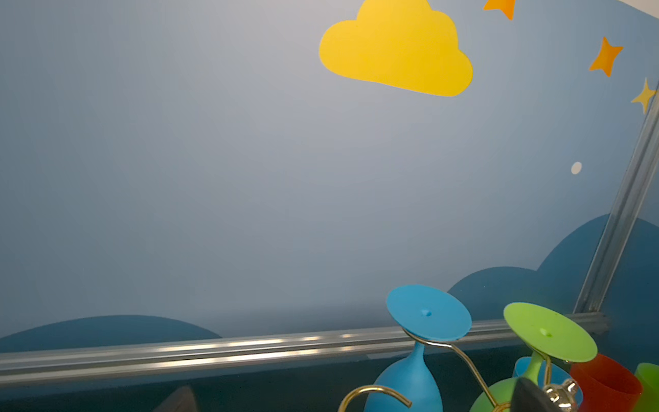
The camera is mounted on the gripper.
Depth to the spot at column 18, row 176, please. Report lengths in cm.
Looking through the camera, the spot at column 18, row 176 is about 43.4 centimetres away.

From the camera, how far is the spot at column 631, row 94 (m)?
The camera is separated from the spot at column 631, row 94 by 0.633 metres.

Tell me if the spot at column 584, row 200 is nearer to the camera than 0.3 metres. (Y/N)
N.

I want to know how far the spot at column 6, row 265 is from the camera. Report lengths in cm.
The camera sees the spot at column 6, row 265 at a depth of 46.5 centimetres.

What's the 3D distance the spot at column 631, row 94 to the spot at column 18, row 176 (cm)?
The spot at column 631, row 94 and the spot at column 18, row 176 sit about 99.2 centimetres from each other.

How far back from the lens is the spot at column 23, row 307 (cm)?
The spot at column 23, row 307 sits 48.7 centimetres from the camera.

